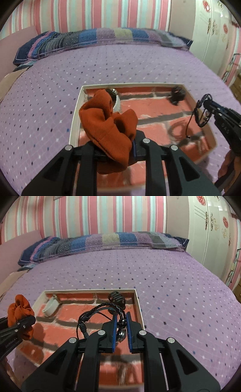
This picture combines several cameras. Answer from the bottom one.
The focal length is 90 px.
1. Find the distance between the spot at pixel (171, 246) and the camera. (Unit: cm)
Its depth is about 81.9 cm.
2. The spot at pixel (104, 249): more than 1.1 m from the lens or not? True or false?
false
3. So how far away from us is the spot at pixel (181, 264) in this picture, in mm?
The camera is 524 mm from the spot at pixel (181, 264).
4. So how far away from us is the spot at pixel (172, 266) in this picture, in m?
The spot at pixel (172, 266) sits about 0.474 m away.
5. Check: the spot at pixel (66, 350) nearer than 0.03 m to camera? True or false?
false
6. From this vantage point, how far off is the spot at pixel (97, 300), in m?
0.276 m from the camera.
